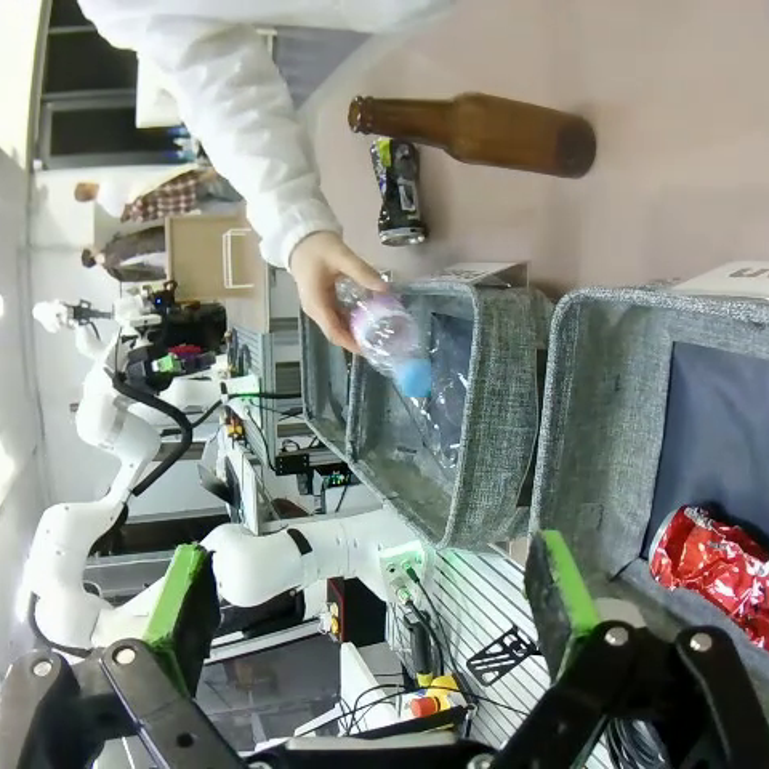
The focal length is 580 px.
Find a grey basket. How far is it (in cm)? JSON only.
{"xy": [582, 401], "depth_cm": 37.3}
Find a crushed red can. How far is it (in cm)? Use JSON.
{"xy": [739, 575], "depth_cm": 26.9}
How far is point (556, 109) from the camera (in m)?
0.436
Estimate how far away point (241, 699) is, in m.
3.748
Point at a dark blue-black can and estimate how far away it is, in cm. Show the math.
Position in the image: (401, 189)
Edges: (381, 193), (419, 189)
Size in pixels = √((419 − 381)² + (193 − 189)²) = 38 px
Real size ≈ 4.6 cm
Depth = focal length × real size / size in pixels = 580 × 4.6 / 38 = 70.2 cm
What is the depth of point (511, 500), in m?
0.451
